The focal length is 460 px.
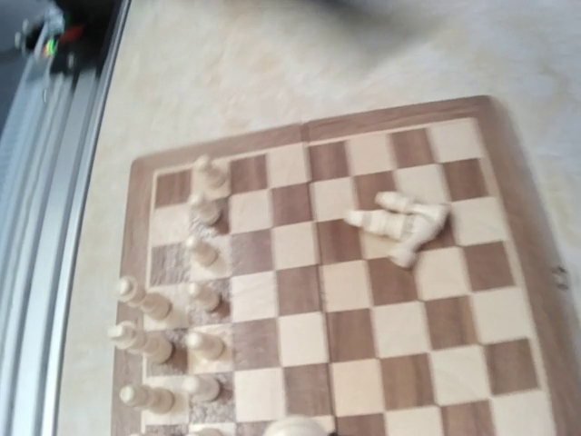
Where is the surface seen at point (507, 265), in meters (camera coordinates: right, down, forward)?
(0.135, 0.029, 0.265)

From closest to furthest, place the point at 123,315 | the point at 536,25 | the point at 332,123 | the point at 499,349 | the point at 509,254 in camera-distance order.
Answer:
the point at 499,349 < the point at 509,254 < the point at 123,315 < the point at 332,123 < the point at 536,25

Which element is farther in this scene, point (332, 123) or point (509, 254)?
point (332, 123)

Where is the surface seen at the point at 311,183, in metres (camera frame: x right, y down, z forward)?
(0.018, -0.024, 0.319)

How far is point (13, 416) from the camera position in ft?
1.03

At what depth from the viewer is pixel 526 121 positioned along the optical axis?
333 millimetres

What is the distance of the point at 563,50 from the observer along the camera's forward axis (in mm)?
355

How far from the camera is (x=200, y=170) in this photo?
31.7cm

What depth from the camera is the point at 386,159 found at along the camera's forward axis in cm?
31.5

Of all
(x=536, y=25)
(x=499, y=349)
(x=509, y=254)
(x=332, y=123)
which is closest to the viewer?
(x=499, y=349)

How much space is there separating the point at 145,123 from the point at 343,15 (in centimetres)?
21.6

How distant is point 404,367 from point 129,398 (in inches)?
6.08

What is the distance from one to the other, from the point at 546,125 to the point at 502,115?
1.40 inches

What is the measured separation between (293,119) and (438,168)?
0.13 meters

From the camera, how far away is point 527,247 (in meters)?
0.27

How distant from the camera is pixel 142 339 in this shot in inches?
10.11

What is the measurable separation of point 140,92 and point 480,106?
0.31m

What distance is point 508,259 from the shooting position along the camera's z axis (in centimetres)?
26.7

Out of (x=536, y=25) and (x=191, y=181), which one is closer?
(x=191, y=181)

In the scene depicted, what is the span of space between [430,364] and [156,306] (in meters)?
0.17

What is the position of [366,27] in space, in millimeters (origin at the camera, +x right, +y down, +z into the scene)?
(75, -178, 412)

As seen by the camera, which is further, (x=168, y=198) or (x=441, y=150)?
(x=168, y=198)

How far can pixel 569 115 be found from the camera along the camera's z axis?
1.070ft
